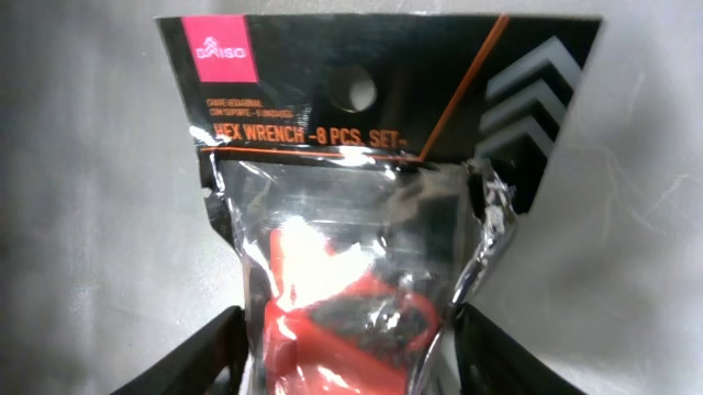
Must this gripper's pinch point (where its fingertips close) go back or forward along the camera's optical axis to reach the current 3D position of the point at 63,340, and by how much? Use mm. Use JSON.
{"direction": "forward", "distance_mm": 19}

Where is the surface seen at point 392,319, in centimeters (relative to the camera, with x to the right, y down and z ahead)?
(0.9, 2.6, 7.6)

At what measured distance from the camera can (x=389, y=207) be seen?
0.076 m

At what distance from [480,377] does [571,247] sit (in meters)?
0.045

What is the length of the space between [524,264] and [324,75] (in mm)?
70

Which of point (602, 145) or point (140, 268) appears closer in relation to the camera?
point (602, 145)

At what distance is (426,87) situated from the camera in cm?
7.2

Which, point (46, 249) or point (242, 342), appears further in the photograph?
point (46, 249)

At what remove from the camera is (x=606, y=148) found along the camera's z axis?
8.4 centimetres

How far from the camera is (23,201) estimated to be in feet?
0.320

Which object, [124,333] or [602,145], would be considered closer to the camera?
[602,145]

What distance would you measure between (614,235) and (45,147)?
5.98 inches

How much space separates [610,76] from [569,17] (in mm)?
17

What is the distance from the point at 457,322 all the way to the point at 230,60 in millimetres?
76

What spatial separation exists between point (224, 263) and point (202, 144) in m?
0.040

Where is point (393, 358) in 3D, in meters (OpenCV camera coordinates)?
(0.009, 0.035, 0.077)

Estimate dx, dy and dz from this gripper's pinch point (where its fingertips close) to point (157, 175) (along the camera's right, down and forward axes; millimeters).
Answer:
(-53, -40, 4)

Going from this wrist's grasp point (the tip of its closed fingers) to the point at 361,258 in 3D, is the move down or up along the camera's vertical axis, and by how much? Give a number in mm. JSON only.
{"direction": "up", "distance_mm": 21}

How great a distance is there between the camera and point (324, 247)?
7.8cm

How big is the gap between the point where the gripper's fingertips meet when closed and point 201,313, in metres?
0.048

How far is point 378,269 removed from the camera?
0.076m

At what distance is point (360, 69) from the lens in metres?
0.071

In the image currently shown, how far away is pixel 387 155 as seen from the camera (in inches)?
2.98

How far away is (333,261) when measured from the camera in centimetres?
7.7

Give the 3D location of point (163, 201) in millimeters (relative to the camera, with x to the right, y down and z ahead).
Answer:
(-54, 1, 101)
